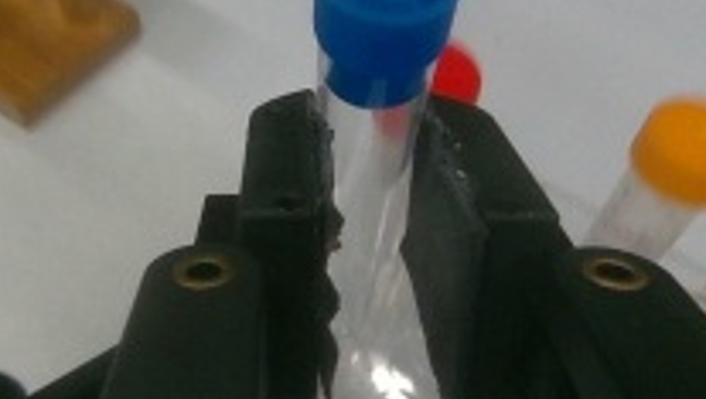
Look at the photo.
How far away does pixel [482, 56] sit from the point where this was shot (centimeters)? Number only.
32.8

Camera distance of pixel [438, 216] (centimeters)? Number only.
8.8

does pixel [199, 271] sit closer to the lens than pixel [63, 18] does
Yes.

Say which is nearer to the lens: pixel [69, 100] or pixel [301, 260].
pixel [301, 260]

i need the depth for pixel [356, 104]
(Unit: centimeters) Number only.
7.4

